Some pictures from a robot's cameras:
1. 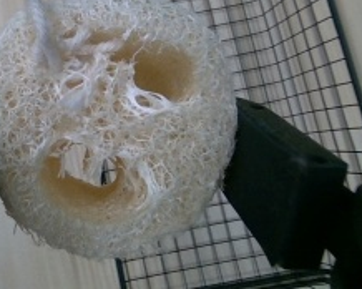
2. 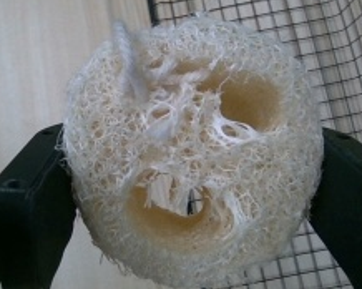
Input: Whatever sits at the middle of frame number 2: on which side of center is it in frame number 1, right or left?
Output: left
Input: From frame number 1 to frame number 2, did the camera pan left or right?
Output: left
